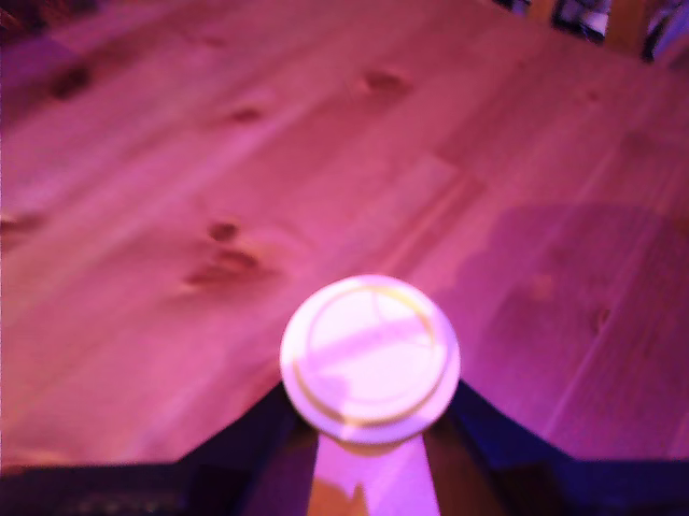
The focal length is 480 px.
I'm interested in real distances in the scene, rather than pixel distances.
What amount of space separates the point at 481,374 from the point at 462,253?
71 mm

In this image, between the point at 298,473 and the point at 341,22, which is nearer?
the point at 298,473

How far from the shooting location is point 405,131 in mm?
326

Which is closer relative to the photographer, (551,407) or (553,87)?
(551,407)

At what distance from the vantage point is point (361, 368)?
89 mm

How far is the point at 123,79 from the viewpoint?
14.04 inches

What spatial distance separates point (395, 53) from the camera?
38.2 cm

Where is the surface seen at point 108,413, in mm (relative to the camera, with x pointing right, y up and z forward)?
(-105, -66, 214)

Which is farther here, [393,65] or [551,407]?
[393,65]

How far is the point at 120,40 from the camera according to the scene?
1.273 ft

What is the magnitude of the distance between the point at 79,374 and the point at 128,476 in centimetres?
19.8

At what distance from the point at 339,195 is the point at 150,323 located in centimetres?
12.7

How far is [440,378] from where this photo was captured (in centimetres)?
9.0

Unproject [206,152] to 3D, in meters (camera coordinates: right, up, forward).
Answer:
(-0.091, 0.071, 0.313)

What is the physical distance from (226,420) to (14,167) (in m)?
0.22

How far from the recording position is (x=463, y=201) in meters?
0.29

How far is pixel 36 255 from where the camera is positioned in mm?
263

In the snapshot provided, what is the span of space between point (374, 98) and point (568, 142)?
13.5 centimetres

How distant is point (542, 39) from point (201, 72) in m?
0.27

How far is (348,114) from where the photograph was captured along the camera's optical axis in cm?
33.6

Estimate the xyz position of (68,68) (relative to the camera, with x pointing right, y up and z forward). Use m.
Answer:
(-0.209, 0.145, 0.364)

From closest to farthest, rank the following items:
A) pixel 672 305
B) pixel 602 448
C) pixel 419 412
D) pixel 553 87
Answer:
pixel 419 412 < pixel 602 448 < pixel 672 305 < pixel 553 87

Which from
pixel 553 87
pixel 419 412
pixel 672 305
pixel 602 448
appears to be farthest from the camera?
pixel 553 87
